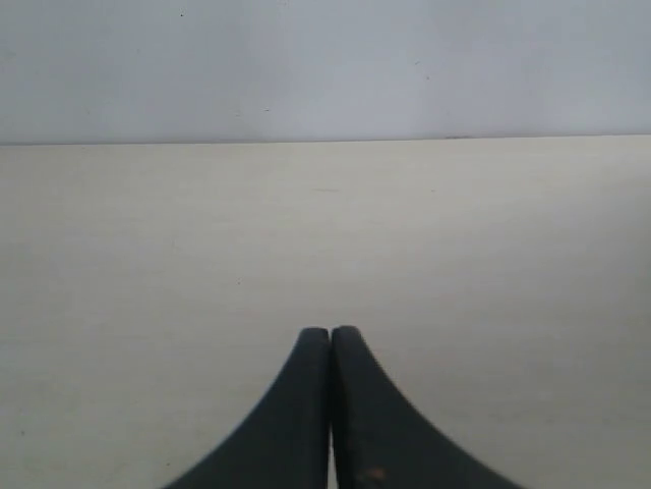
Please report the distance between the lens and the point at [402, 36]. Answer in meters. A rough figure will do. 0.48m
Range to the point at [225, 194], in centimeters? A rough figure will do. 45cm
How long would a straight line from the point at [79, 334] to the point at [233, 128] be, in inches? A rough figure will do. 11in
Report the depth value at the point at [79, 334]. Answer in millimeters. 314mm
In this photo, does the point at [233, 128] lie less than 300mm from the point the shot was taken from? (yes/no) No
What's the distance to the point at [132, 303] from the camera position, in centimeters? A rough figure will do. 34cm
